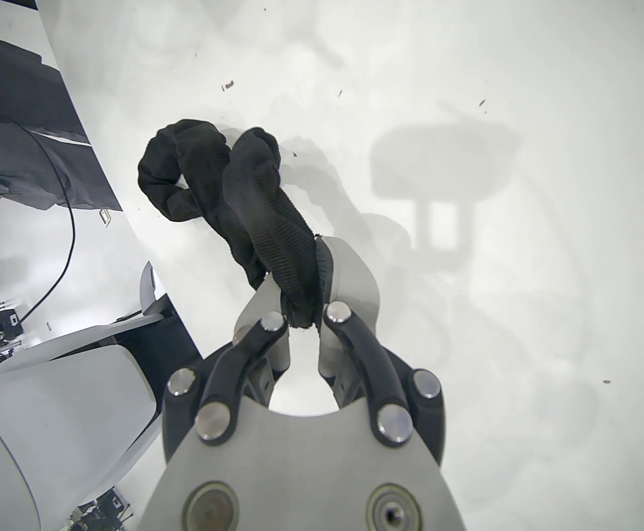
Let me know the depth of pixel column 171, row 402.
6.7 cm

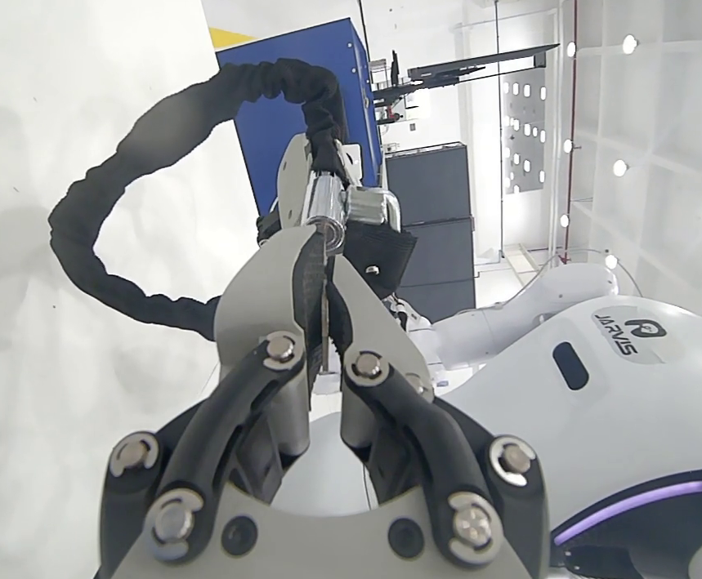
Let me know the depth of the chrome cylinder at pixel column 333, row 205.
18.3 cm

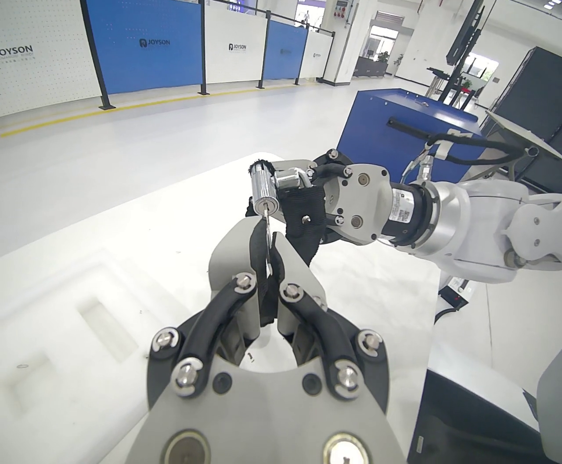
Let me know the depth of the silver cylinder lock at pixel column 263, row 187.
14.3 cm

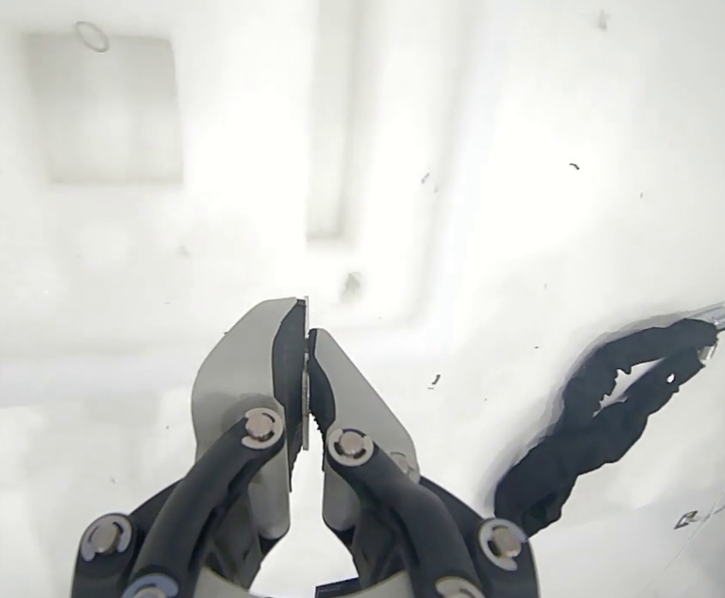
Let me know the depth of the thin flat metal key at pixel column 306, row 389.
11.9 cm

